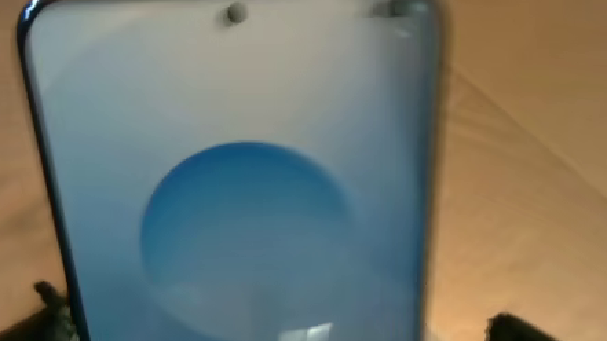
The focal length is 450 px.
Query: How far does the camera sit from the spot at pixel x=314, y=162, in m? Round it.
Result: 0.09 meters
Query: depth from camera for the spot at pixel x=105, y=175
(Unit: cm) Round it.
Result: 8 centimeters
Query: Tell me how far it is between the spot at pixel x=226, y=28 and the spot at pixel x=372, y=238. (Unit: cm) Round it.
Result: 5 centimeters
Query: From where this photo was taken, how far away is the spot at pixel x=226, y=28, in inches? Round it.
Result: 3 inches
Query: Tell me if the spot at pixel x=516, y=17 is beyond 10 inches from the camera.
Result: yes
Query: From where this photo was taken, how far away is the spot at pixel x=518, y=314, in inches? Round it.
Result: 34 inches
